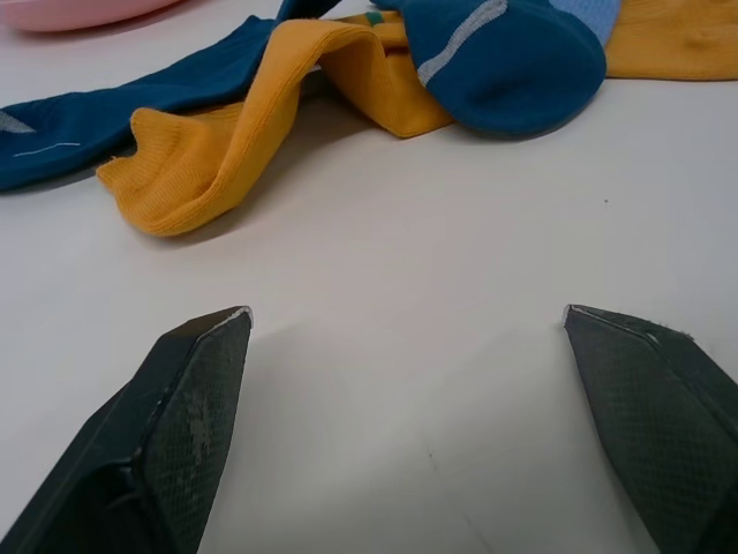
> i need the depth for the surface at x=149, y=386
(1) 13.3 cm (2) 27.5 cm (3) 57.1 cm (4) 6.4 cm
4
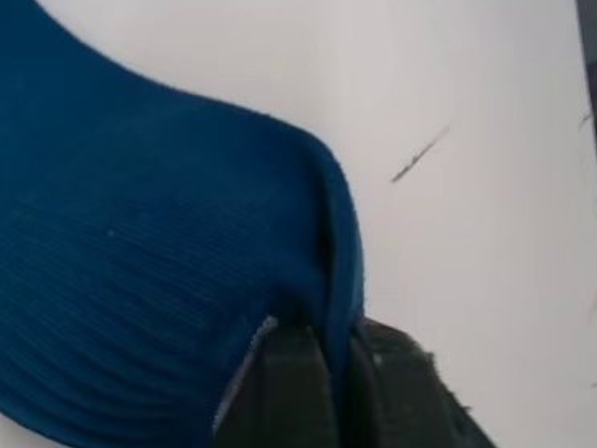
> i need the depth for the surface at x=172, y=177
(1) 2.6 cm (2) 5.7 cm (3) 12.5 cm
3
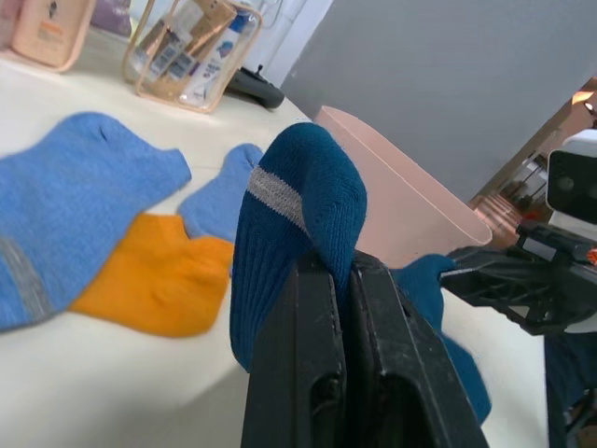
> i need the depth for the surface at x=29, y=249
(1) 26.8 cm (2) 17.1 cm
2
